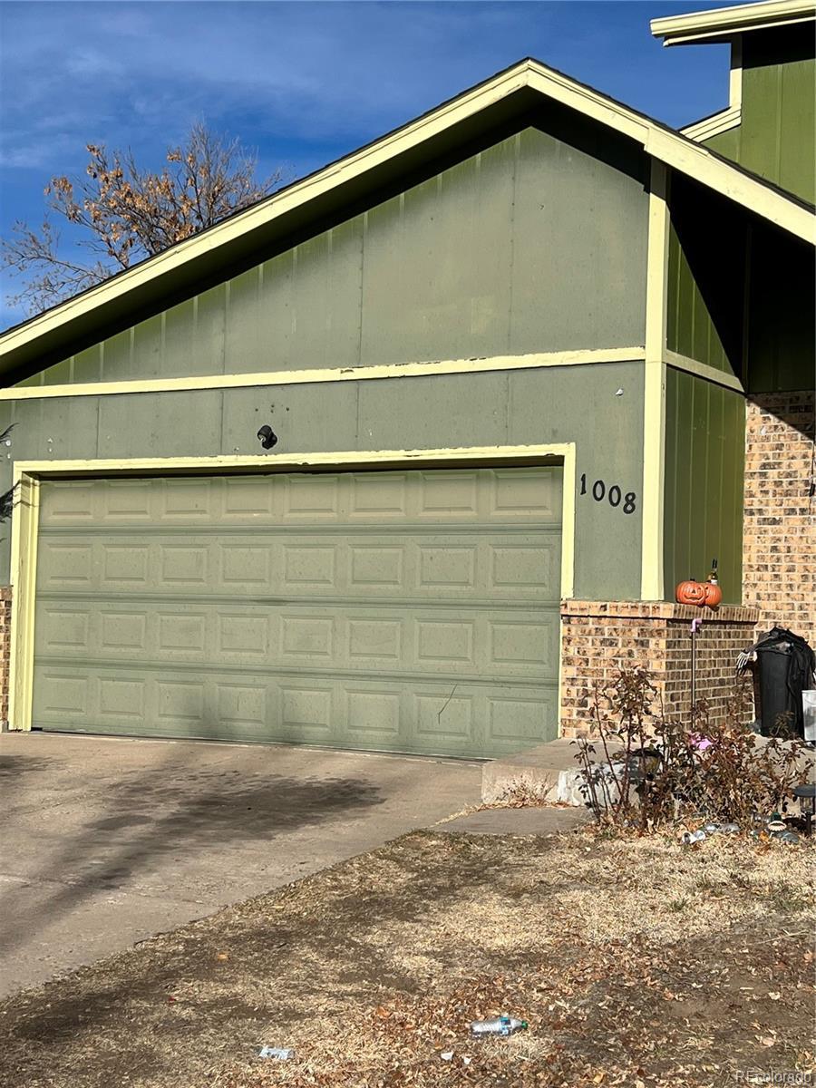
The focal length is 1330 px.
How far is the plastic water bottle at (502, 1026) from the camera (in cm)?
479.3
